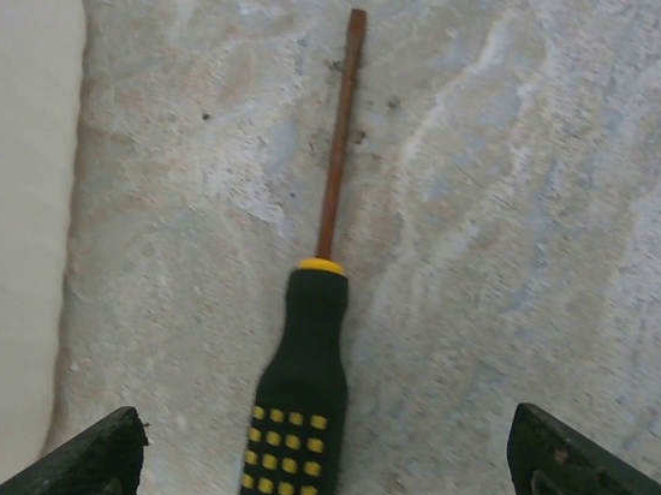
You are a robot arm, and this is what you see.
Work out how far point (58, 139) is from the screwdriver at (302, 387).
distance from point (58, 139) to the screwdriver at (302, 387) is roughly 124 millimeters
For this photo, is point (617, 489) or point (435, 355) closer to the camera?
Of point (617, 489) and point (435, 355), the camera is closer to point (617, 489).
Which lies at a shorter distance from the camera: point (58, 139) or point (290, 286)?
Comparing how far point (58, 139) and point (290, 286) are from the camera, the nearer is point (290, 286).
